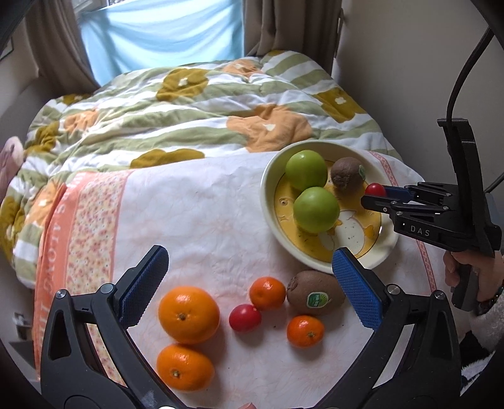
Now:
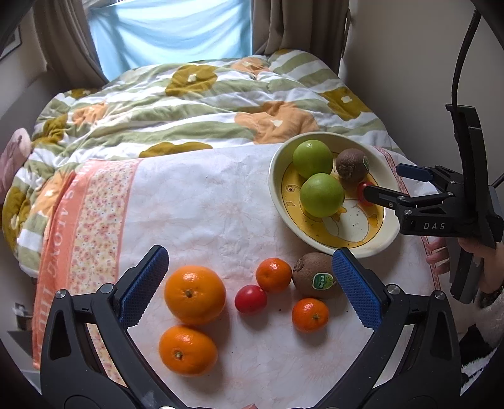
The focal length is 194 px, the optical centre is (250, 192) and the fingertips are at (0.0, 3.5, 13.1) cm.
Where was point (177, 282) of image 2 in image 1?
[170, 305]
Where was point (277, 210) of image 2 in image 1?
[270, 226]
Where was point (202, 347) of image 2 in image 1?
[199, 366]
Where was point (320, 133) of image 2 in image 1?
[313, 142]
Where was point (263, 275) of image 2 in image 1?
[257, 295]
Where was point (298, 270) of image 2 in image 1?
[292, 288]
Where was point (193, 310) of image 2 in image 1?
[188, 331]
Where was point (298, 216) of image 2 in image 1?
[292, 231]
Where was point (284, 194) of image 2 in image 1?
[277, 208]
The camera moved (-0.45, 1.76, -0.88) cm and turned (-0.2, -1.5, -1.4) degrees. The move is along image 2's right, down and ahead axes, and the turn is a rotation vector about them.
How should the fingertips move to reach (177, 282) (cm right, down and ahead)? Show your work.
In image 1: (170, 305)
Lens distortion: too large to triangulate
Estimated depth: about 15.2 cm
Right of the camera: about -6.6 cm
Down from the camera: about 8.2 cm
Offset = (right, down, depth) - fingertips = (-6.6, 8.2, 15.2) - (0.0, 3.5, 13.1) = (-6.6, 4.7, 2.1) cm
Is that point where the fingertips would close? no
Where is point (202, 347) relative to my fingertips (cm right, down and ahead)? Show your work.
In image 1: (199, 366)
Lens distortion: too large to triangulate
Estimated depth: about 12.7 cm
Right of the camera: about -4.3 cm
Down from the camera: about 13.9 cm
Offset = (right, down, depth) - fingertips = (-4.3, 13.9, 12.7) - (0.0, 3.5, 13.1) = (-4.3, 10.4, -0.4) cm
Is that point where the fingertips would close? no
